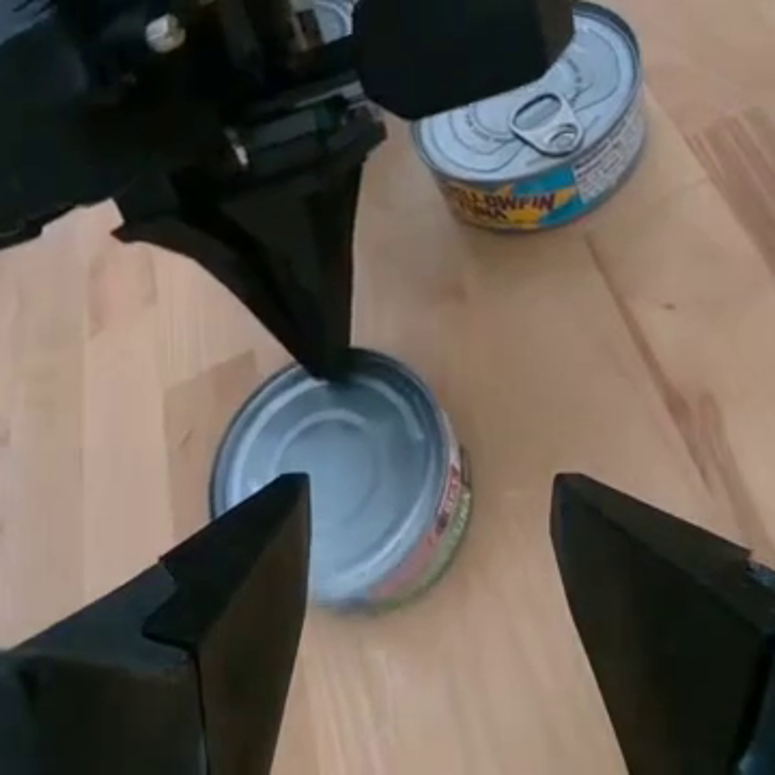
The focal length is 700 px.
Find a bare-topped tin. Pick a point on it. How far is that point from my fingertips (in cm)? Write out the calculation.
Where the fingertips would meet: at (435, 516), depth ≈ 11.0 cm
Bare-topped tin: at (349, 478), depth ≈ 21.9 cm
Forward = object depth − fingertip depth = 21.9 − 11.0 = 10.9 cm
Right of the fingertips ≈ -1.7 cm
Down from the fingertips ≈ 0.8 cm
Straight-line distance = √(forward² + right² + down²) = √(10.9² + (-1.7)² + 0.8²) = 11.1 cm
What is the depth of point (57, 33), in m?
0.12
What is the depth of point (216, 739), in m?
0.06
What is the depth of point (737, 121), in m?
0.25
